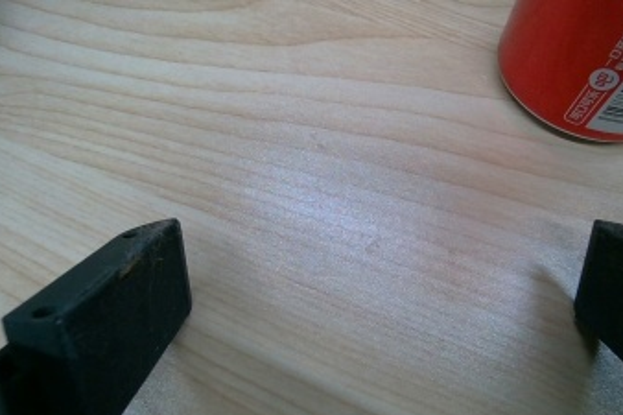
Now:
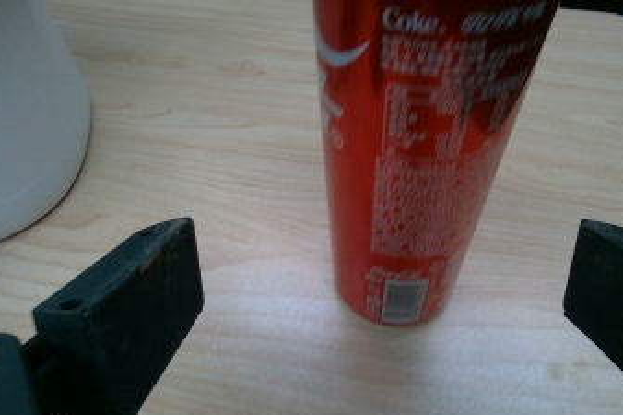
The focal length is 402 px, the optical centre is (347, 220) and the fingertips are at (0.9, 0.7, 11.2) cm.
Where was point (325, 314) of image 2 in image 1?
[482, 117]
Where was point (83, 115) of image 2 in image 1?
out of view
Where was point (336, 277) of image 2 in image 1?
[501, 71]
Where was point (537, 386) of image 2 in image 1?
out of view
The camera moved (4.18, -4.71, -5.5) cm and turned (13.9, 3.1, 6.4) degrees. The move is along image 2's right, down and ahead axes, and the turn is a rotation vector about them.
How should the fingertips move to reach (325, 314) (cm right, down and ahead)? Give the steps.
Match in image 1: (482, 117)
Lens distortion: small
Corrected for the turn = (482, 117) rotated by (-13.9, -3.1, -6.4) degrees = (448, 205)
Shift in x = 448 - 325 = 123 px
Pixels from centre = 448 - 347 = 101 px
Depth = (focal length * move right - pixels from centre * move ahead) / shift = (402 * 4.18 - 101 * (-5.5)) / 123 = (1680.36 - (-555.5)) / 123 = 2235.86 / 123 = 18.2 cm
Right of the camera = (x - centre x) * depth / focal length = (325 - 347) * 18.2 / 402 = -1.0 cm
Down from the camera = (y - centre y) * depth / focal length = (314 - 220) * 18.2 / 402 = 4.3 cm
From the fingertips = (right, down, depth) - fingertips = (-1.0, 4.3, 18.2) - (0.9, 0.7, 11.2) = (-1.9, 3.6, 7.0) cm
Between the fingers? no
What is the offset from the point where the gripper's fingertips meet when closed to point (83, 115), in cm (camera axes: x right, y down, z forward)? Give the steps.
Match in image 1: out of view, so can't triangulate
Estimated depth ~ 25.5 cm
Right of the camera ~ -16.9 cm
Down from the camera ~ -6.8 cm
From the fingertips = (right, down, depth) - fingertips = (-16.9, -6.8, 25.5) - (0.9, 0.7, 11.2) = (-17.8, -7.5, 14.3) cm
Between the fingers? no
